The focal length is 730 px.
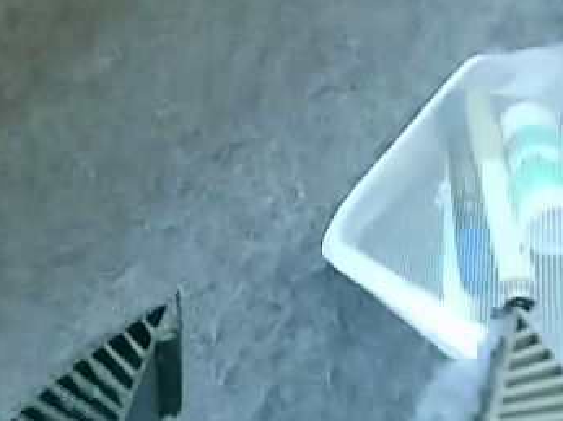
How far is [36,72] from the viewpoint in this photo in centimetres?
45.2

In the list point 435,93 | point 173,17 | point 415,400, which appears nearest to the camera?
point 415,400

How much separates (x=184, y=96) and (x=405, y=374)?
0.195 metres

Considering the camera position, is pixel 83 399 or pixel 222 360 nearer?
pixel 83 399

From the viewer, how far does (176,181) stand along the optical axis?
1.308 feet

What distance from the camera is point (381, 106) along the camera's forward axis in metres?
0.383

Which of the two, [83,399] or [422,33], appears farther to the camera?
[422,33]

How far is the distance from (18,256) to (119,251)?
6.4 cm

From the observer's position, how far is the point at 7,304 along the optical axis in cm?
39.9

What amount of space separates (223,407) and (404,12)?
22.5cm

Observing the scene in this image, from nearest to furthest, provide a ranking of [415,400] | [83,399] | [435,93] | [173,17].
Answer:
[83,399] → [415,400] → [435,93] → [173,17]

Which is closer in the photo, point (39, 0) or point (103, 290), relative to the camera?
point (103, 290)

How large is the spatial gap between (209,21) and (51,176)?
0.131m

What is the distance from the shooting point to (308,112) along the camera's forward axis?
393 mm

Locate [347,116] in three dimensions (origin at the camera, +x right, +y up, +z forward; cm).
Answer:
(3.4, 4.9, 38.6)

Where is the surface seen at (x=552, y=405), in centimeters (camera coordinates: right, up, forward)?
(3.4, -2.5, 9.9)

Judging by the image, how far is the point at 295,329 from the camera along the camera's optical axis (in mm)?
353

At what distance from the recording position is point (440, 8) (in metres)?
0.395

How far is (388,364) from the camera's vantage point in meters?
0.337

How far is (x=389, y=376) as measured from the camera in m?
0.336

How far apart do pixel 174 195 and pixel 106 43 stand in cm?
12.0

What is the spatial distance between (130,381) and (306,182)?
272mm

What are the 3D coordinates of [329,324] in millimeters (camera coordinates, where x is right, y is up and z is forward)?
(22, -53, 350)
